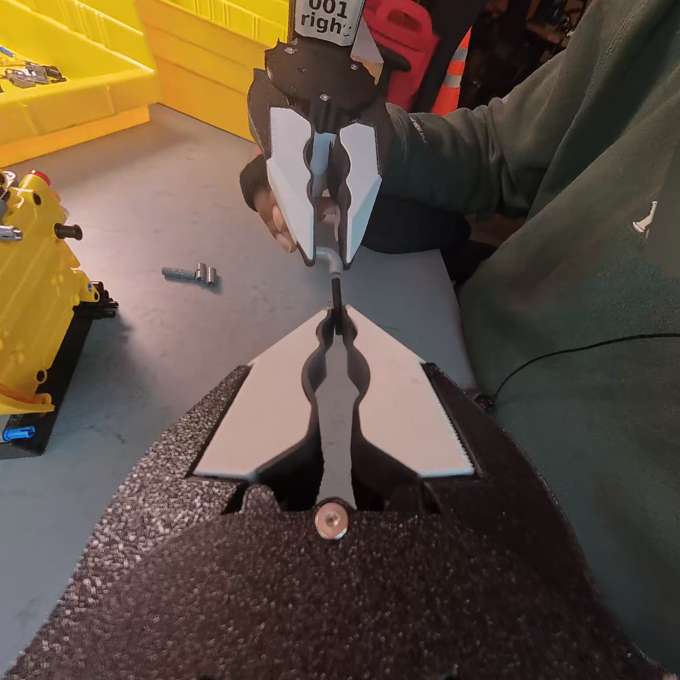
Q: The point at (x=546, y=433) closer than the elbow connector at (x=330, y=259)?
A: no
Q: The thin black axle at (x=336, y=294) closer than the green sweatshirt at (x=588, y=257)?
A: yes
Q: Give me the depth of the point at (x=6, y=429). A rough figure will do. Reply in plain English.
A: The estimated depth of the point at (x=6, y=429) from the camera is 13 centimetres.
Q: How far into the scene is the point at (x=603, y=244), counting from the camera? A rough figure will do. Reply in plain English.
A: The distance between the lens and the point at (x=603, y=244) is 19 centimetres.
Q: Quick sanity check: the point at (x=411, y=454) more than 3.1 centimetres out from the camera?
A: yes
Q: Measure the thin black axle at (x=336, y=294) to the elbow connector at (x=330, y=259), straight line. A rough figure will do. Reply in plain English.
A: The estimated distance from the elbow connector at (x=330, y=259) to the thin black axle at (x=336, y=294) is 3 centimetres.
